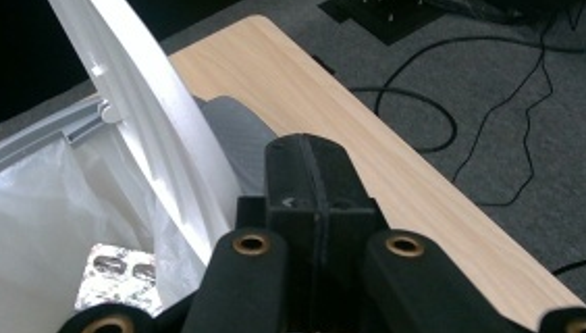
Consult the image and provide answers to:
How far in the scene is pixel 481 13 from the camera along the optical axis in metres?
1.529

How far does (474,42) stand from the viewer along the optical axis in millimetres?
1482

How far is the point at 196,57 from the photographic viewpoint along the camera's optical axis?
618 millimetres

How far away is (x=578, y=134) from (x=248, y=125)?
51.78 inches

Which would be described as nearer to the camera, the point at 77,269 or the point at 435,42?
the point at 77,269

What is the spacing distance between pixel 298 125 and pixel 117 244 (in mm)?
284

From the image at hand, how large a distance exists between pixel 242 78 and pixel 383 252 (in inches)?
21.22

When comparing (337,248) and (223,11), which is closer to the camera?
(337,248)

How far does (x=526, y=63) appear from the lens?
1417 millimetres

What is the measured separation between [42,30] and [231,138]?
1.238 meters

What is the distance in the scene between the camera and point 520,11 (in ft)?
4.845

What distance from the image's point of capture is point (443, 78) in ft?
4.636

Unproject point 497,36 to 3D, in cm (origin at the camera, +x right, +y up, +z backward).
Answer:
(65.8, 42.2, -149.1)

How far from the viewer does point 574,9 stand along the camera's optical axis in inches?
60.25

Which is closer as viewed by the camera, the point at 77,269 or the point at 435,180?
the point at 77,269

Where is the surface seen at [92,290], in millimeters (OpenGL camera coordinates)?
(-132, -81, -292)

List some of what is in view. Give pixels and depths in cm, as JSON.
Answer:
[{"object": "blister pack", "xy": [119, 275], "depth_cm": 29.6}, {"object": "white liner", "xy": [11, 271], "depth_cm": 25.3}]

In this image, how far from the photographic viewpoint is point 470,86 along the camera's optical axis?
54.64 inches
